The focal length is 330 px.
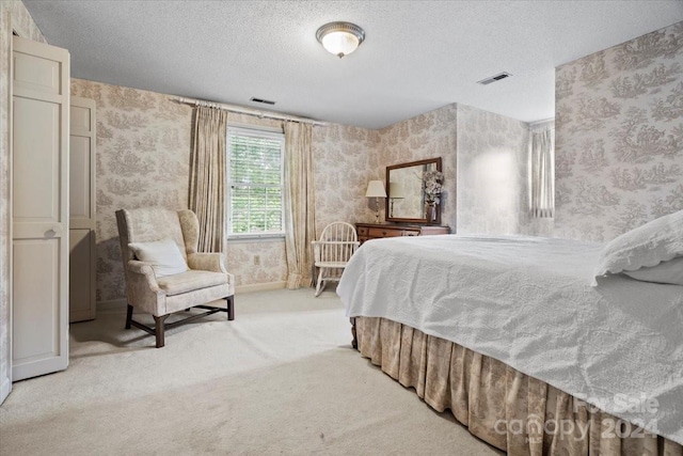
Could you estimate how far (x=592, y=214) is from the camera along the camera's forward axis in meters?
2.93

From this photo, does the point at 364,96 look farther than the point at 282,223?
No

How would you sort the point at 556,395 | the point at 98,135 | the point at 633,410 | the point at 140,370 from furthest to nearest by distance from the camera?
the point at 98,135
the point at 140,370
the point at 556,395
the point at 633,410

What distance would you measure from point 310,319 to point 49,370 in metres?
1.88

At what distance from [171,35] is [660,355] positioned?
10.8 ft

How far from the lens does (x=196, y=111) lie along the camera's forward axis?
394 cm

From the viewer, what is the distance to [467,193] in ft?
13.9

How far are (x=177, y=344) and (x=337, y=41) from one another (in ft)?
8.49

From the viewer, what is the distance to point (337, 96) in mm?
3881

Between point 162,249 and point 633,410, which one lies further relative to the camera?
point 162,249

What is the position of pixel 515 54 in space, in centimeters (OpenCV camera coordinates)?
(149, -147, 284)

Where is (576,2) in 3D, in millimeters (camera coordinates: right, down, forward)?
(1527, -1461, 2168)

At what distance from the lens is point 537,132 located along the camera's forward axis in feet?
15.8

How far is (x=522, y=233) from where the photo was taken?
4809mm

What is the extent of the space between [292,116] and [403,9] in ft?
8.40

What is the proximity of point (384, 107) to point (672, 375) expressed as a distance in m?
3.87

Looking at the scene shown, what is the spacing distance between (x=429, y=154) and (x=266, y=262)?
8.61 feet

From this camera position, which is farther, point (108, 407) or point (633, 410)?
point (108, 407)

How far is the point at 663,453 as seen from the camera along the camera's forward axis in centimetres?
99

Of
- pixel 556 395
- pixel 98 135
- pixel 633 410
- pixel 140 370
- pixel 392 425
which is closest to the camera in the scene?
pixel 633 410

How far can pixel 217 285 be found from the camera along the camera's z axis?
296 centimetres

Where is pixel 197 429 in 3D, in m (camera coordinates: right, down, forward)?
(-0.66, 0.93, 1.54)

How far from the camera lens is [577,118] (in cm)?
298
